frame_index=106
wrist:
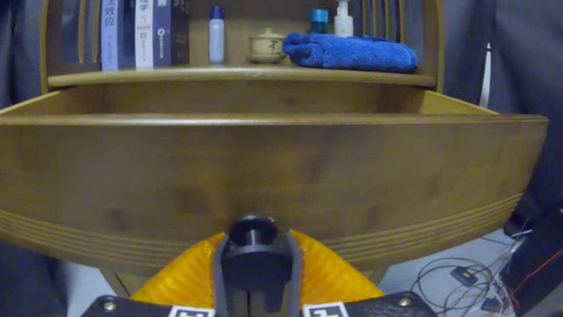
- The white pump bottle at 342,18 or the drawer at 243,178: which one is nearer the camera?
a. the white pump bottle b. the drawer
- b. the drawer
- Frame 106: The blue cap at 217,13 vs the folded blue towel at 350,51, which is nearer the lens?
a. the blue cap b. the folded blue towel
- b. the folded blue towel
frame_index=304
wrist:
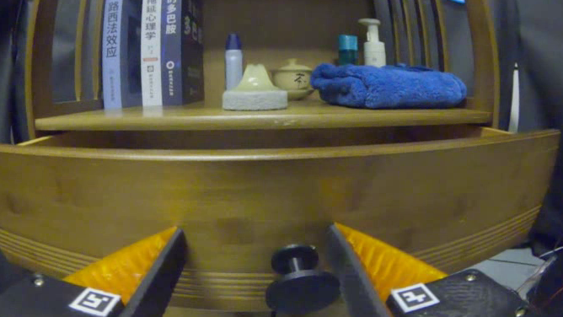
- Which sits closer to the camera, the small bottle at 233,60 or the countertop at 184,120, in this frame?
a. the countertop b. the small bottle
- a. the countertop
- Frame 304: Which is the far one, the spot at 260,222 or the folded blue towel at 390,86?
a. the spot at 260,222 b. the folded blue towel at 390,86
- b. the folded blue towel at 390,86
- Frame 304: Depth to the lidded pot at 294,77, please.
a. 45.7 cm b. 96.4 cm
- a. 45.7 cm
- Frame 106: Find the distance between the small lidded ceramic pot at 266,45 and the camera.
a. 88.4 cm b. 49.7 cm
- b. 49.7 cm
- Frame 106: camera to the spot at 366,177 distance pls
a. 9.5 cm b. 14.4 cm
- b. 14.4 cm
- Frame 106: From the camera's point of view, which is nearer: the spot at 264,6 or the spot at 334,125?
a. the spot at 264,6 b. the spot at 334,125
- b. the spot at 334,125
